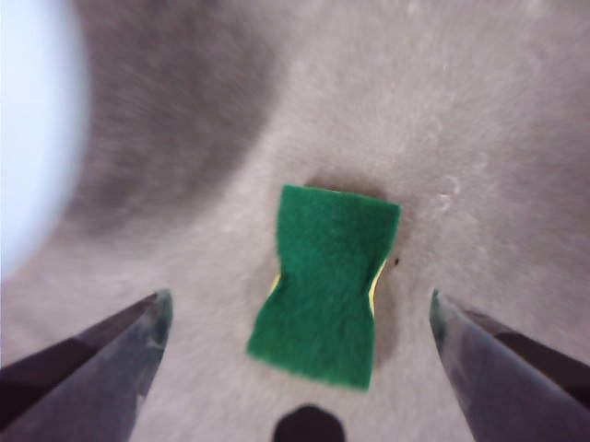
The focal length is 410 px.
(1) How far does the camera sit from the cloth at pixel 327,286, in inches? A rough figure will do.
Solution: It's roughly 9 inches from the lens.
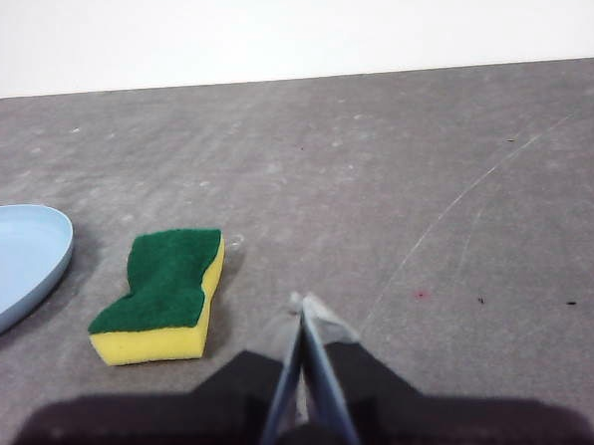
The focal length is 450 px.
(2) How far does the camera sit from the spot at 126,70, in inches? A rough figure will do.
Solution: It's roughly 33 inches from the lens.
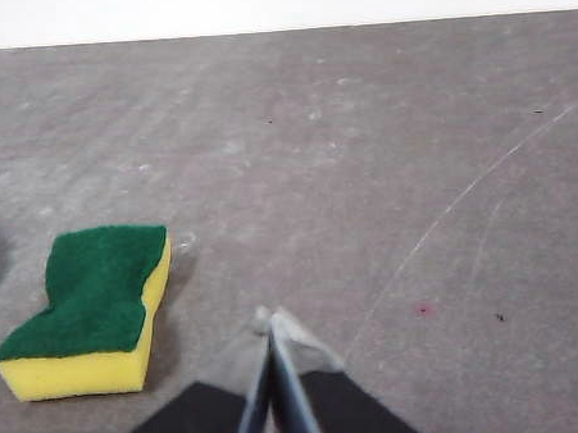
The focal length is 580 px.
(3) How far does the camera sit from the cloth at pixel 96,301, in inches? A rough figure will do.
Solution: It's roughly 11 inches from the lens.
